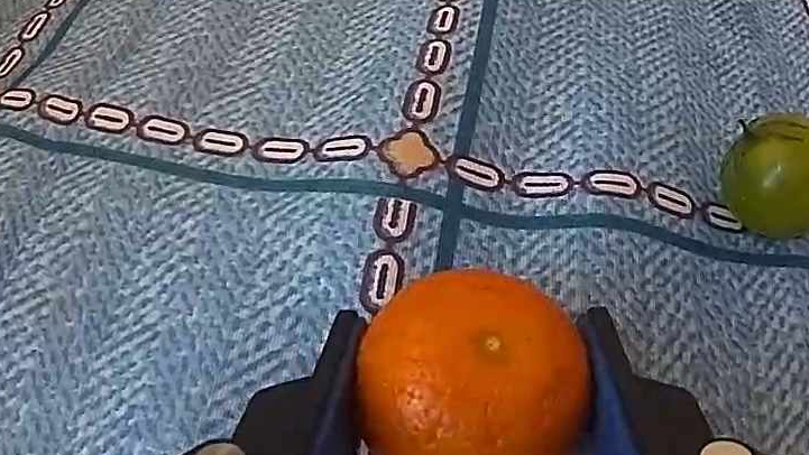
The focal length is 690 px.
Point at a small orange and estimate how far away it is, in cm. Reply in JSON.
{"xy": [469, 371], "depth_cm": 9.4}
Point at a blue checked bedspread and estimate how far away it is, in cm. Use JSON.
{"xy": [301, 17], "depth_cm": 18.9}
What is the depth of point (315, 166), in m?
0.155
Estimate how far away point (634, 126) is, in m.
0.169
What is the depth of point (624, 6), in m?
0.206
